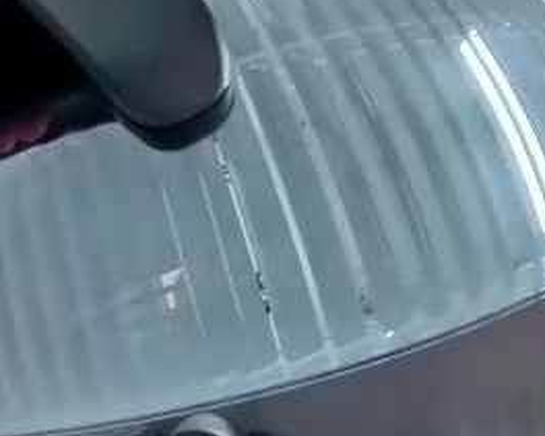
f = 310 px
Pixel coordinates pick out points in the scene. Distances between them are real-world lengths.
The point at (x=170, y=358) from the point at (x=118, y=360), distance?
1.1 inches
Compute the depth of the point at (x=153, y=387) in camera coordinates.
5.1 inches
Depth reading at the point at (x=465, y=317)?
5.7 inches
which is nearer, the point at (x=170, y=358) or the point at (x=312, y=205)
The point at (x=170, y=358)
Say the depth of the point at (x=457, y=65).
7.5 inches
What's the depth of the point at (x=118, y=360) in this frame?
5.2 inches
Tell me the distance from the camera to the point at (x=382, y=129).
6.9 inches
